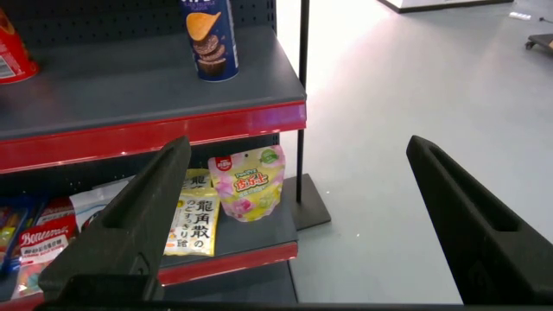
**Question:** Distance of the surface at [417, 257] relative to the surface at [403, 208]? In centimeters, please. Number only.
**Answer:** 26

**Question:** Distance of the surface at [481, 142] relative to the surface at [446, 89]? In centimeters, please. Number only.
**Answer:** 57

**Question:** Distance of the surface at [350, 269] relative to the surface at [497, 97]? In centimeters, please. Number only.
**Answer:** 181

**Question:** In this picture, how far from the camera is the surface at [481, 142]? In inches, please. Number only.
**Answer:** 69

